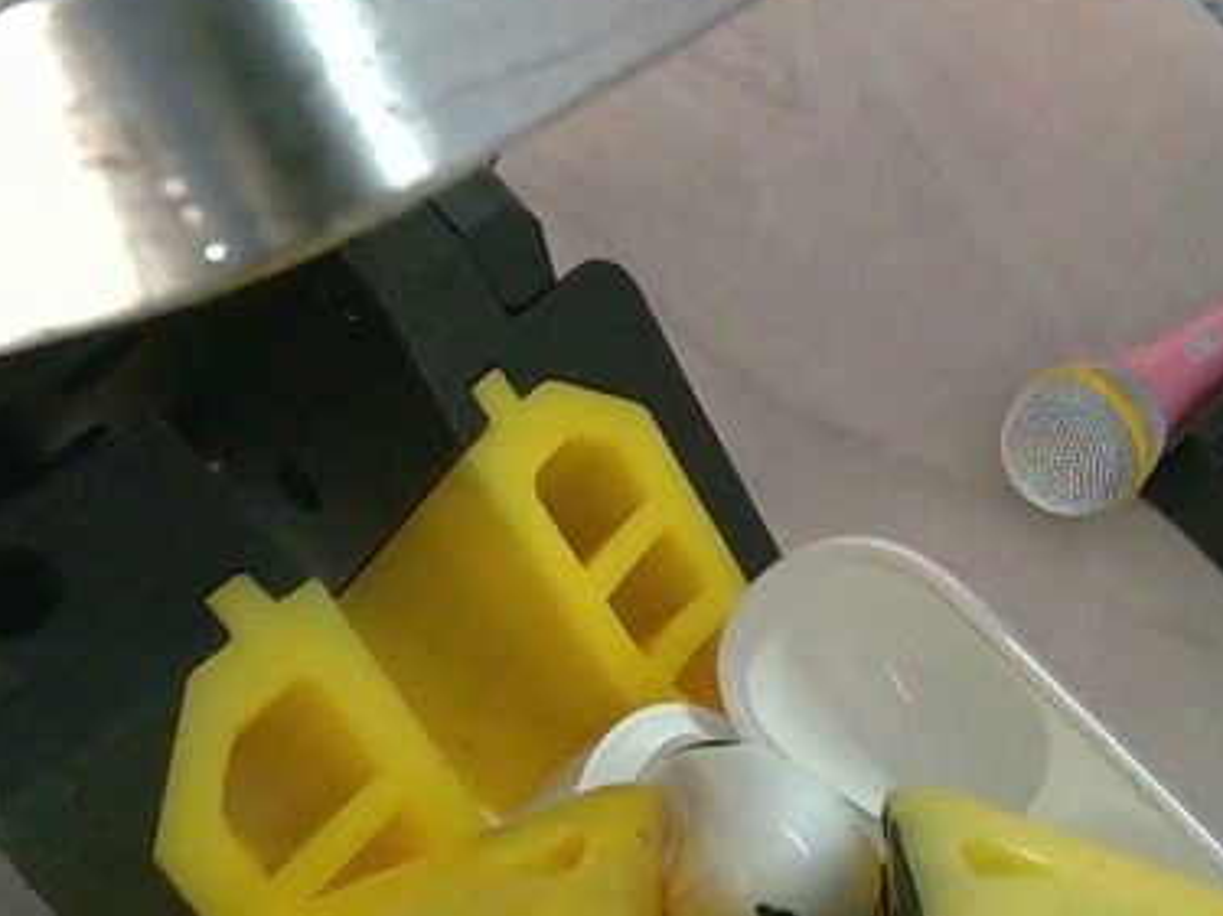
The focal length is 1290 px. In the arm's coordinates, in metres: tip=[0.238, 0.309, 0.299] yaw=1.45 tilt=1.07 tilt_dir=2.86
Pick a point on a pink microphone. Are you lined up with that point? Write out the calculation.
Pink microphone: pixel (1087, 431)
Spot straight below the gripper: (771, 855)
Offset right in the picture ≈ 0.176 m
Offset up in the picture ≈ 0.198 m
Picture right, in the arm's axes = (cos(yaw), sin(yaw)) = (cos(1.45), sin(1.45)) = (0.121, 0.993)
Picture up, in the arm's axes = (-sin(yaw), cos(yaw)) = (-0.993, 0.121)
Move = offset right × picture right + offset up × picture up = 0.176 × (0.121, 0.993) + 0.198 × (-0.993, 0.121) = (-0.175, 0.199) m
Target = tip + move = (0.238, 0.309) + (-0.175, 0.199) = (0.063, 0.508) m
Distance to move = √((-0.175)² + 0.199²) = 0.265 m
Lined up (within 0.02 m)? 0.265 ≥ 0.02, so no
